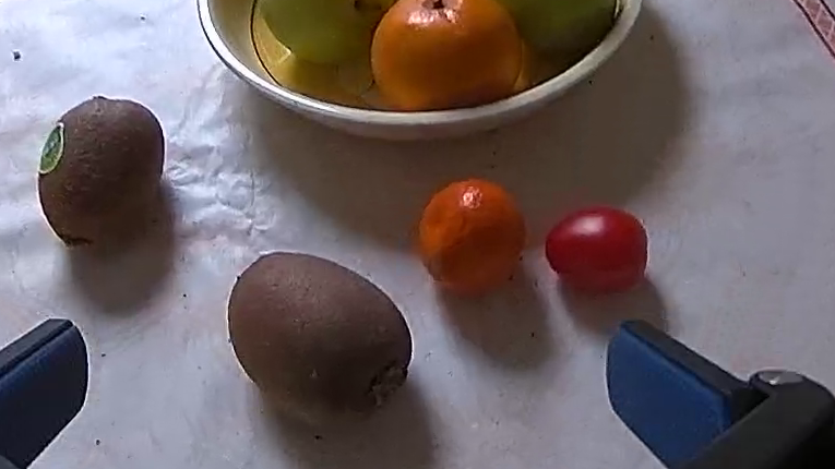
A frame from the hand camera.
Which direction, left or right, should a viewer glance to move from the large orange near x=446, y=47 over to the plain kiwi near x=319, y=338 in this picture?
(A) right (B) left
Answer:
(B) left
If someone at the camera is told to take the leftmost of the two, which do they pick, the large orange near x=446, y=47 or the plain kiwi?
(A) the plain kiwi (B) the large orange
Answer:
(A) the plain kiwi
If you swept your eyes down from the top edge of the picture, which of the large orange near x=446, y=47 or the red tomato near x=598, y=249 would you come to first?
(A) the red tomato (B) the large orange
Answer:
(B) the large orange
